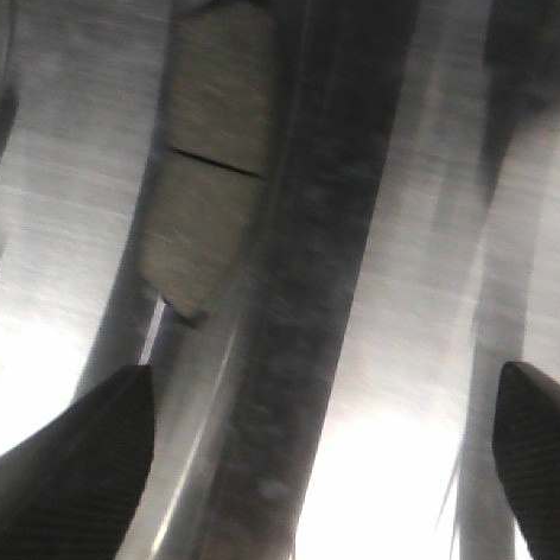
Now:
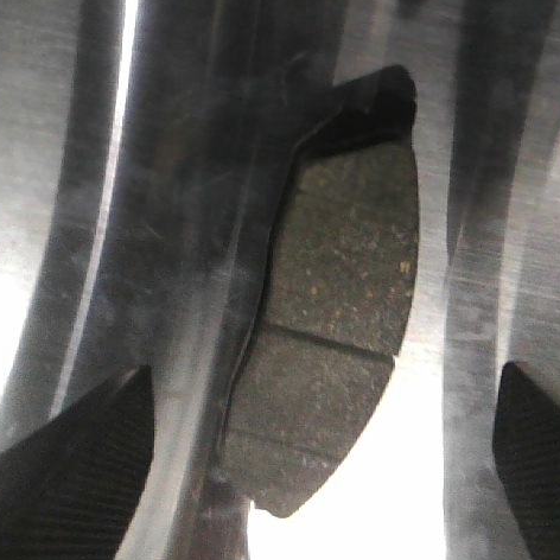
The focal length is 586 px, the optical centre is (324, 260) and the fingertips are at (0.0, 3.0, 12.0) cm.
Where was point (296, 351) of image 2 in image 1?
[190, 170]
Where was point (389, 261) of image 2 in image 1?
[250, 96]
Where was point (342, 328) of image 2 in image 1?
[222, 150]
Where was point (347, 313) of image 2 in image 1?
[224, 138]
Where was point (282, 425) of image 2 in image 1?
[187, 233]
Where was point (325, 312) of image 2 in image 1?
[208, 137]
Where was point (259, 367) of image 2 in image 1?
[166, 184]
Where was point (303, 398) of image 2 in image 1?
[199, 210]
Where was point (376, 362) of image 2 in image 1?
[251, 180]
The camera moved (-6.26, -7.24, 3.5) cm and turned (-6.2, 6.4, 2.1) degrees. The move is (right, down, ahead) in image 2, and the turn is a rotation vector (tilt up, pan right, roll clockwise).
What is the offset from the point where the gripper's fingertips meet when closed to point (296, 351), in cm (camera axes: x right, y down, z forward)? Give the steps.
Match in image 1: (190, 170)
Lens distortion: small
Without the rotation = (190, 170) rotated by (6.2, -6.4, -2.1) degrees = (110, 106)
Shift in y = 106 - 351 = -245 px
Pixels from centre = 106 - 260 = -154 px
Depth = (focal length · move down - pixels from centre · move ahead) / shift = (586 · (-7.24) - (-154) · 3.5) / (-245) = (-4242.64 - (-539)) / (-245) = -3703.64 / (-245) = 15.1 cm
Right of the camera = (x - centre x) · depth / focal length = (296 - 324) · 15.1 / 586 = -0.7 cm
Down from the camera = (y - centre y) · depth / focal length = (351 - 260) · 15.1 / 586 = 2.3 cm
Offset = (right, down, depth) - fingertips = (-0.7, 2.3, 15.1) - (0.0, 3.0, 12.0) = (-0.7, -0.7, 3.1) cm
Is that point where the fingertips would close? no
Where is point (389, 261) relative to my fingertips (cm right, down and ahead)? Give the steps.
Match in image 1: (250, 96)
Lens distortion: small
Without the rotation = (250, 96) rotated by (6.2, -6.4, -2.1) degrees = (170, 25)
Shift in y = 25 - 261 = -236 px
Pixels from centre = 25 - 260 = -235 px
Depth = (focal length · move down - pixels from centre · move ahead) / shift = (586 · (-7.24) - (-235) · 3.5) / (-236) = (-4242.64 - (-822.5)) / (-236) = -3420.14 / (-236) = 14.5 cm
Right of the camera = (x - centre x) · depth / focal length = (389 - 324) · 14.5 / 586 = 1.6 cm
Down from the camera = (y - centre y) · depth / focal length = (261 - 260) · 14.5 / 586 = 0.0 cm
Offset = (right, down, depth) - fingertips = (1.6, 0.0, 14.5) - (0.0, 3.0, 12.0) = (1.6, -3.0, 2.5) cm
Is that point where the fingertips would close? no
